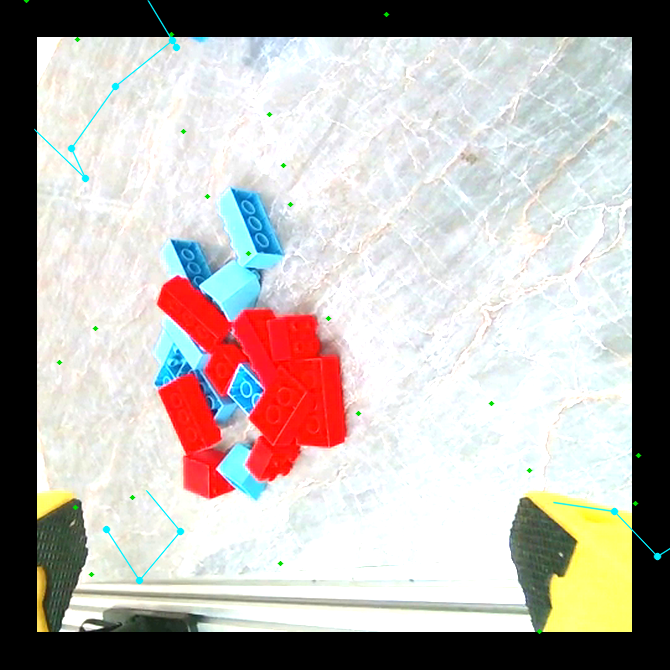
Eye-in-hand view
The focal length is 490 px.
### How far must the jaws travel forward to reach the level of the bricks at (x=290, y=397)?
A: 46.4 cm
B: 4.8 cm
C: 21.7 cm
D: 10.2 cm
C: 21.7 cm

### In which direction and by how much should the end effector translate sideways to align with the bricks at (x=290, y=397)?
Left 0.4 cm

